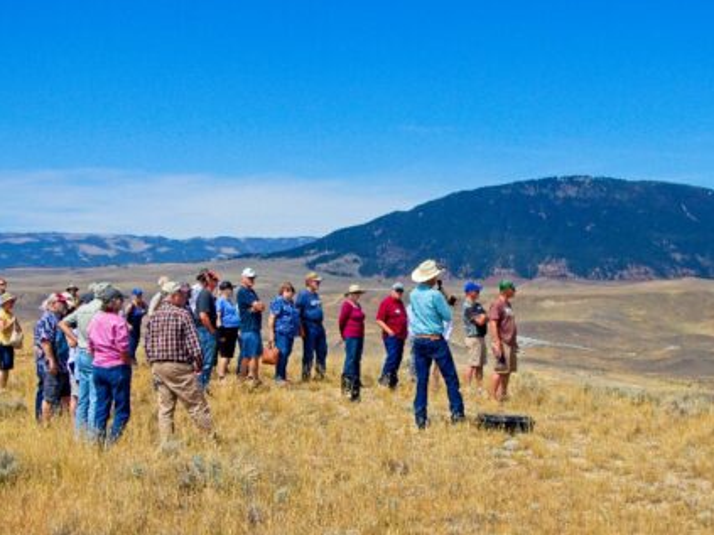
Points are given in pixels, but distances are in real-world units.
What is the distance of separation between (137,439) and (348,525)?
4012mm

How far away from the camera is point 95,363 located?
9177 millimetres

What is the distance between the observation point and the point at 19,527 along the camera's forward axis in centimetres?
602

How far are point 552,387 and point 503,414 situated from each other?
5.41 metres

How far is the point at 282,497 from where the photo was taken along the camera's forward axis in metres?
7.10

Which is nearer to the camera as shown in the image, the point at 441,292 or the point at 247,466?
the point at 247,466

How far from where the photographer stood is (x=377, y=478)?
7963 mm

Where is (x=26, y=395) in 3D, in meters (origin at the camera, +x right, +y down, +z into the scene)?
(-5.78, 2.26, 14.17)

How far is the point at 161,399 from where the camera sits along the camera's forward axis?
30.8 feet

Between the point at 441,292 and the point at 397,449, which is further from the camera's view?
the point at 441,292

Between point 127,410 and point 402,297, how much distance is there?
15.6 feet

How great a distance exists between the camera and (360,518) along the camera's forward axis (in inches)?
254

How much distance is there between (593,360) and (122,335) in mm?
61064

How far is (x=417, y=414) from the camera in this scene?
10.9m

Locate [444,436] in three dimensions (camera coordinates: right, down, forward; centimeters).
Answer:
(113, 217, 1026)

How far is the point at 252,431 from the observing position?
34.5ft

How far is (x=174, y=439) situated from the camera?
359 inches

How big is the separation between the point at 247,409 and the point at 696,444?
6.39 m

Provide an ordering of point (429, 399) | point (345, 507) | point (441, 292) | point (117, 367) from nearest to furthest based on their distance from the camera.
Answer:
point (345, 507)
point (117, 367)
point (441, 292)
point (429, 399)

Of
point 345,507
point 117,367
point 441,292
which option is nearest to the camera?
point 345,507

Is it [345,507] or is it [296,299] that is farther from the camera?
[296,299]

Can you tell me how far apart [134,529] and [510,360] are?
324 inches

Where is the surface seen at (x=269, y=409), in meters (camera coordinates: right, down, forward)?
(-1.35, 2.20, 12.43)
